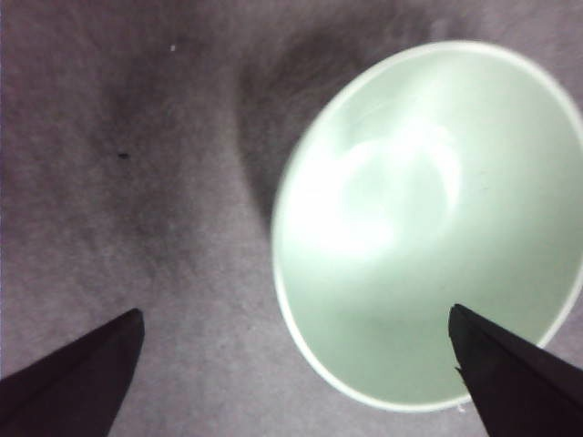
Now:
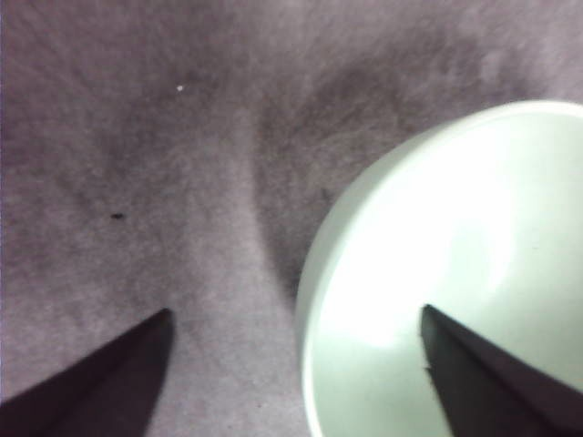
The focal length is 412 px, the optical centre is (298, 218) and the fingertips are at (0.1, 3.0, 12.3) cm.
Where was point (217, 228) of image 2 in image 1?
[207, 169]
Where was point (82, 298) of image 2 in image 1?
[94, 225]
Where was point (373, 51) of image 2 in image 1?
[335, 18]
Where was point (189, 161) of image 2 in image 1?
[182, 110]
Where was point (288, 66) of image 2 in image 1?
[263, 30]
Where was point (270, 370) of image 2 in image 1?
[256, 296]
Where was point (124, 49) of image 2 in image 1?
[126, 15]
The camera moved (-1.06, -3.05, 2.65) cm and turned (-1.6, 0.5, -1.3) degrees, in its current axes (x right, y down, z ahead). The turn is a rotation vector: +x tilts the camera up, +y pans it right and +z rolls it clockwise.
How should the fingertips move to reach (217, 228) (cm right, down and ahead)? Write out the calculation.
In image 1: (207, 169)
Lens distortion: small
Without the rotation = (207, 169) rotated by (1.6, -0.5, 1.3) degrees = (204, 155)
Parallax in y = 155 − 228 = -73 px
Pixels from centre = 155 − 218 = -63 px
Depth = (focal length × move down − pixels from centre × move ahead) / parallax = (412 × (-3.05) − (-63) × 2.65) / (-73) = (-1256.6 − (-166.95)) / (-73) = -1089.65 / (-73) = 14.9 cm
Right of the camera = (x − centre x) × depth / focal length = (217 − 298) × 14.9 / 412 = -2.9 cm
Down from the camera = (y − centre y) × depth / focal length = (228 − 218) × 14.9 / 412 = 0.4 cm
Offset = (right, down, depth) − fingertips = (-2.9, 0.4, 14.9) − (0.1, 3.0, 12.3) = (-3.0, -2.6, 2.6) cm
If I closed now, would that point be between the fingertips? no
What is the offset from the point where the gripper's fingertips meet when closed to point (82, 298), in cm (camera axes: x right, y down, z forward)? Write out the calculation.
In image 1: (94, 225)
Lens distortion: small
Without the rotation = (94, 225) rotated by (1.6, -0.5, 1.3) degrees = (90, 209)
Parallax in y = 209 − 298 = -89 px
Pixels from centre = 209 − 218 = -9 px
Depth = (focal length × move down − pixels from centre × move ahead) / parallax = (412 × (-3.05) − (-9) × 2.65) / (-89) = (-1256.6 − (-23.85)) / (-89) = -1232.75 / (-89) = 13.9 cm
Right of the camera = (x − centre x) × depth / focal length = (82 − 298) × 13.9 / 412 = -7.3 cm
Down from the camera = (y − centre y) × depth / focal length = (298 − 218) × 13.9 / 412 = 2.7 cm
Offset = (right, down, depth) − fingertips = (-7.3, 2.7, 13.9) − (0.1, 3.0, 12.3) = (-7.4, -0.3, 1.6) cm
If I closed now, would that point be between the fingertips? no
